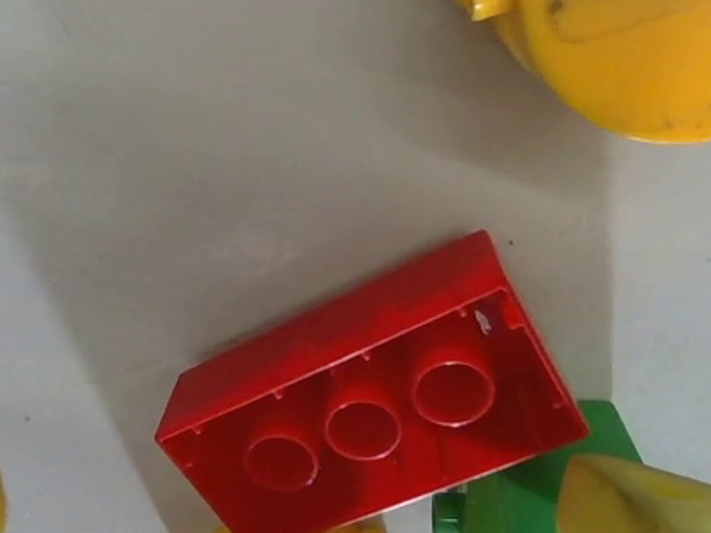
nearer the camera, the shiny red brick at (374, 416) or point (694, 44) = Point (694, 44).
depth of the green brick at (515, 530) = 123 millimeters.
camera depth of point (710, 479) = 146 millimeters.
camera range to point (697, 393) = 137 millimeters.
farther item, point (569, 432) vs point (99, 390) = Point (99, 390).
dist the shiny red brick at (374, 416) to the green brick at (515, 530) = 32 millimeters.
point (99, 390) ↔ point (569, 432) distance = 90 millimeters.
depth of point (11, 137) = 114 millimeters.
